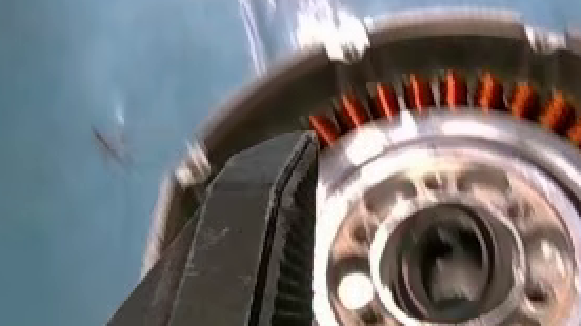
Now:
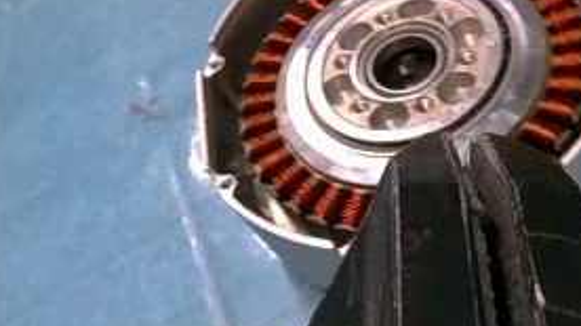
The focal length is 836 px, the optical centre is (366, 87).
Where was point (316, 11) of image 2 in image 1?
[352, 128]
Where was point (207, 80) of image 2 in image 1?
[178, 188]
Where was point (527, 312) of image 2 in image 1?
on the gripper
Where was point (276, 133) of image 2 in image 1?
hidden
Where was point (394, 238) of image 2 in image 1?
on the gripper
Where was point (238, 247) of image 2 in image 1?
out of view
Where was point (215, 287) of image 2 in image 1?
out of view
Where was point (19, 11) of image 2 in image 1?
out of view
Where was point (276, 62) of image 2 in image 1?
hidden
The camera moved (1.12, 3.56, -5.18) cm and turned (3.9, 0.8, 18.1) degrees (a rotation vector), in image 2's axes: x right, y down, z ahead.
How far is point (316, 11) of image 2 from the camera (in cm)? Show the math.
Match in image 1: (352, 128)
Lens distortion: small
With the camera's turn undone = (352, 128) rotated by (-3.9, -0.8, -18.1) degrees = (363, 189)
Parallax in y = 189 − 11 = 178 px
Pixels from centre = 189 − 87 = 102 px
Depth = (focal length × move down − pixels from centre × move ahead) / parallax = (836 × 3.56 − 102 × (-5.18)) / 178 = (2976.16 − (-528.36)) / 178 = 3504.52 / 178 = 19.7 cm
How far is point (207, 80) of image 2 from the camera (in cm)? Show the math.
Match in image 1: (178, 188)
Lens distortion: small
With the camera's turn undone = (178, 188) rotated by (-3.9, -0.8, -18.1) degrees = (214, 302)
Parallax in y = 302 − 80 = 222 px
Pixels from centre = 302 − 87 = 215 px
Depth = (focal length × move down − pixels from centre × move ahead) / parallax = (836 × 3.56 − 215 × (-5.18)) / 222 = (2976.16 − (-1113.7)) / 222 = 4089.86 / 222 = 18.4 cm
